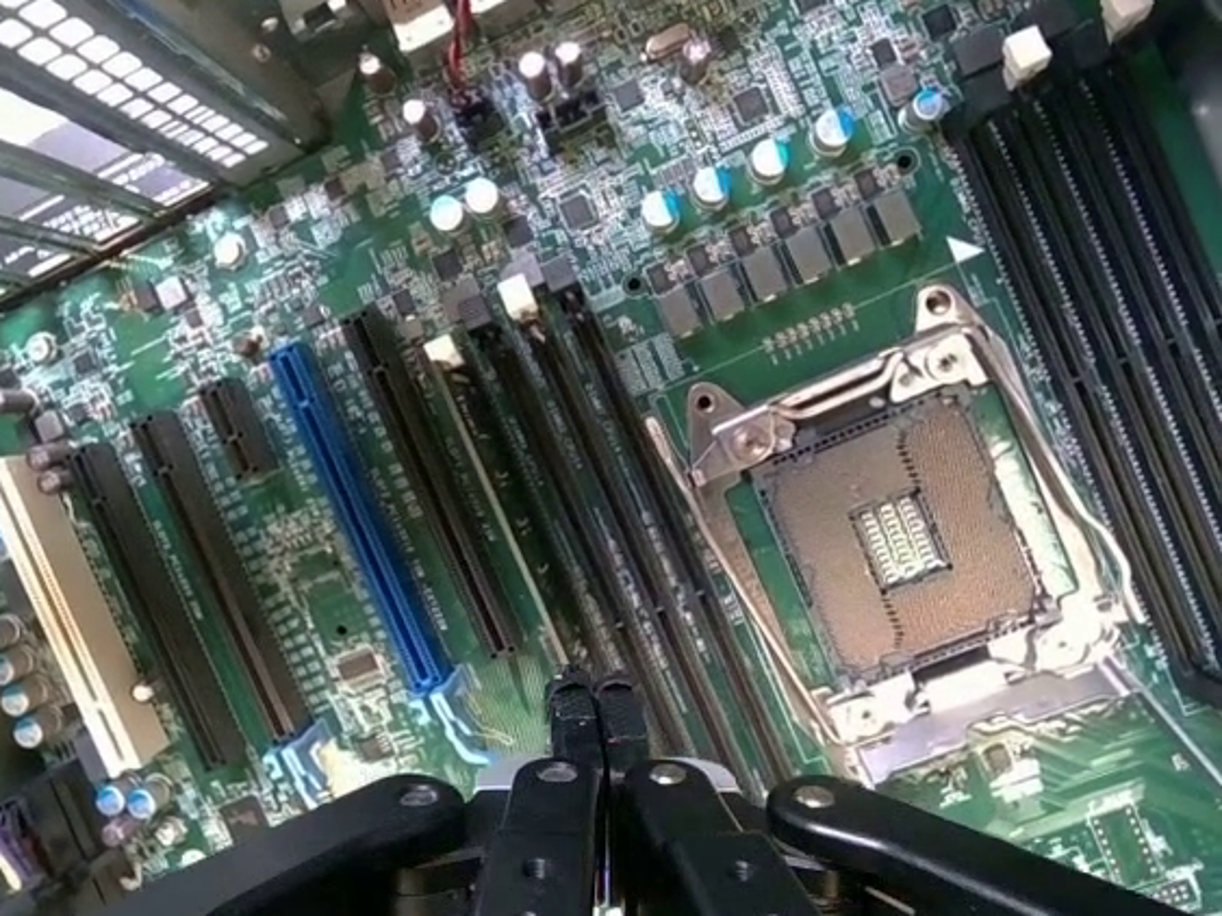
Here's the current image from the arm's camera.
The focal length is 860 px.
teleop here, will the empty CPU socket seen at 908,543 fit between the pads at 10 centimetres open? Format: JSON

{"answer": true}

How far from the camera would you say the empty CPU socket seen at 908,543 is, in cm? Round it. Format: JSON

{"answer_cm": 20}

